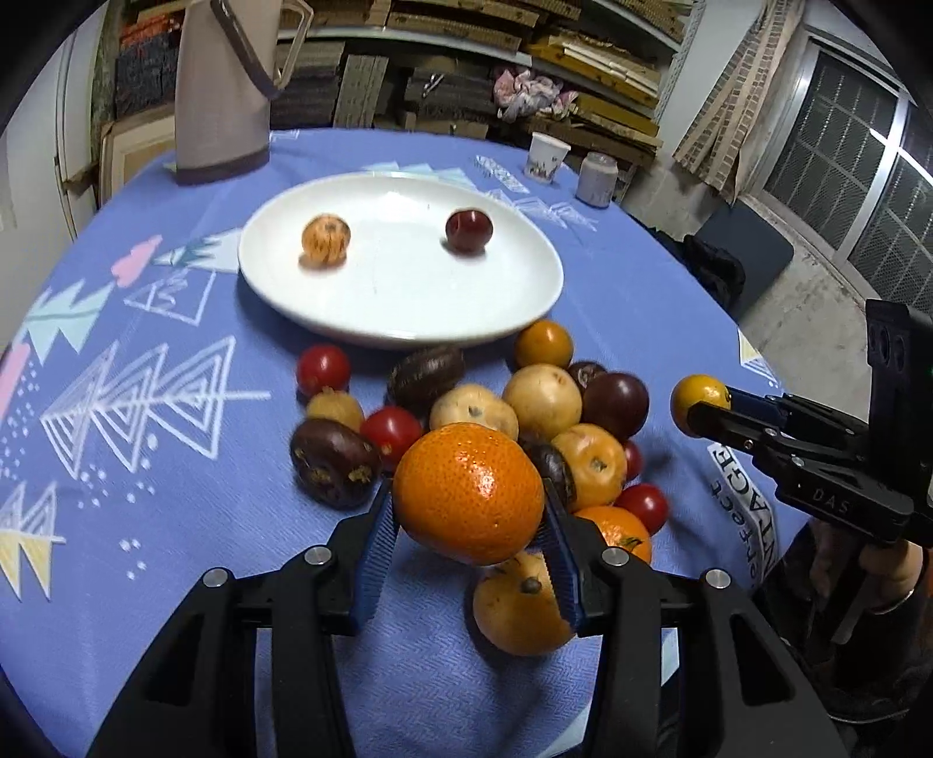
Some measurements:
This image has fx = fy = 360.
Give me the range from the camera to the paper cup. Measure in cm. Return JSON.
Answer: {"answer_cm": 51.1}
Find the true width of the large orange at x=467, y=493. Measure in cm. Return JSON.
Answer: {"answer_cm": 4.4}
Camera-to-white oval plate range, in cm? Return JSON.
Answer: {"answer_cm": 24.9}
